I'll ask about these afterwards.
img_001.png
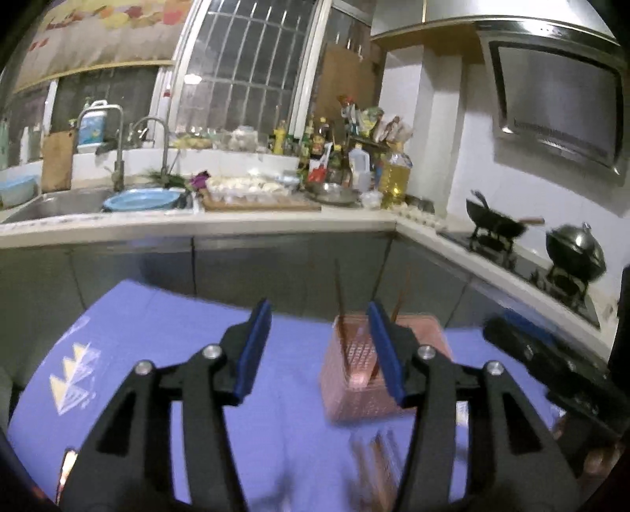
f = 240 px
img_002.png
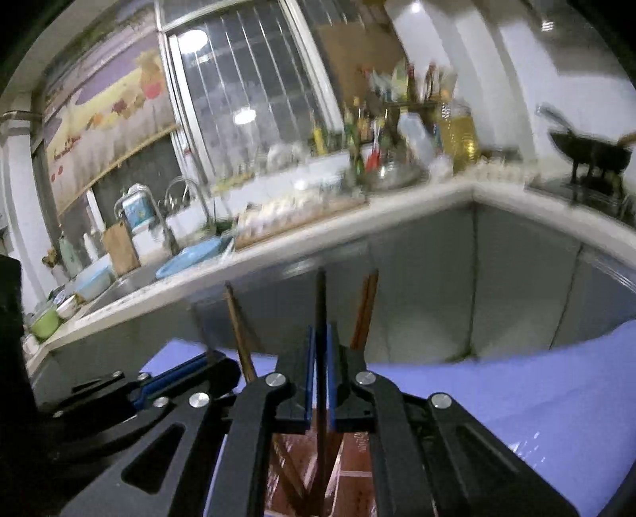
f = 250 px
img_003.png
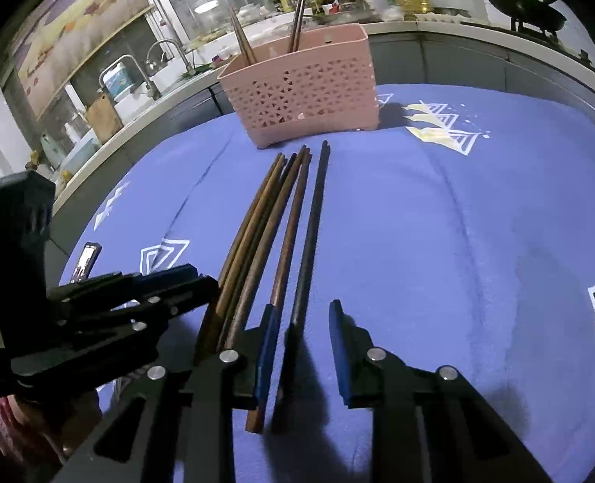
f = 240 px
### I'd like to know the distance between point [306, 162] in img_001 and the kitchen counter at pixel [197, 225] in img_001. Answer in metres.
Somewhere around 0.769 meters.

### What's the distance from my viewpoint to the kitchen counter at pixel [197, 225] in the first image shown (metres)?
It's 0.556 meters away.

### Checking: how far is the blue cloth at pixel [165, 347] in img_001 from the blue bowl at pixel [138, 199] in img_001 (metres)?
I get 0.545 meters.

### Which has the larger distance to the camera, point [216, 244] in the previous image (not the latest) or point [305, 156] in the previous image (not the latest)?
I think point [305, 156] in the previous image (not the latest).

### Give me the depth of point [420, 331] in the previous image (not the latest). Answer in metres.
Close to 0.768 meters.

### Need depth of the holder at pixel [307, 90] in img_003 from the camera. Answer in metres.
0.209 meters, roughly.

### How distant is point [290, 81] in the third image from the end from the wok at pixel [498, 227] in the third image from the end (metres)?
That's roughly 1.314 meters.

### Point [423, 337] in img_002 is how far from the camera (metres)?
I'd say 0.785 meters.

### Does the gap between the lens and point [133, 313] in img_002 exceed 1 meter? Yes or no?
no

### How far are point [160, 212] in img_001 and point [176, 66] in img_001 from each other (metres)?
0.822 meters or so.

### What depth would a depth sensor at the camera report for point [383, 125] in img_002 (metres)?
0.834 meters.

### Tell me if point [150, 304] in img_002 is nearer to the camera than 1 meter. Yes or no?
yes

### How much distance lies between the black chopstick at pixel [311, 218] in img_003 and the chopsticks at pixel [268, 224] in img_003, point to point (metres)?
About 0.033 meters.

